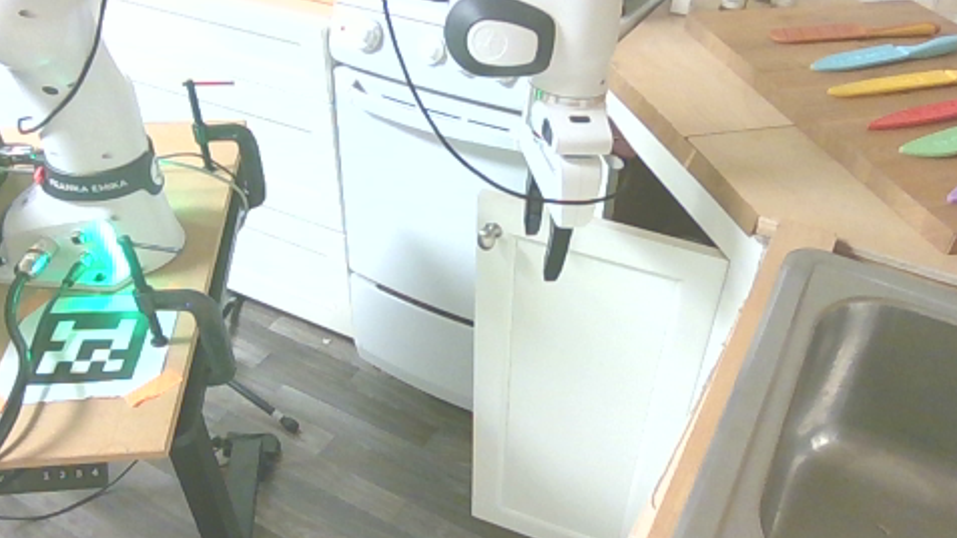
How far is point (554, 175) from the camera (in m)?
0.845
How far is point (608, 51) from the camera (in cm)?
79.5
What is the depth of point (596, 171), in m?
0.808
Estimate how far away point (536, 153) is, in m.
0.911
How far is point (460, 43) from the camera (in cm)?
77.3
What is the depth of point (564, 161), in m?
0.801
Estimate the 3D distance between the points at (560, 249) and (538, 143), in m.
0.124
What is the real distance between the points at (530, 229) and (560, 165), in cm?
20.0
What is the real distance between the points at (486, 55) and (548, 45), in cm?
6.1
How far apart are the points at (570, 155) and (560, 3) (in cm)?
14.8
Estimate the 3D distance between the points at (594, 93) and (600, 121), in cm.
3.0
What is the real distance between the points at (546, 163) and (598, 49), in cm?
14.2
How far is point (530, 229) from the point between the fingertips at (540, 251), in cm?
4.1
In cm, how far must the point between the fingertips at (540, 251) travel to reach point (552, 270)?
4.8
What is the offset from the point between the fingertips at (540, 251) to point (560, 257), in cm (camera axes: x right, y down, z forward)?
2.1, 0.8, -5.3
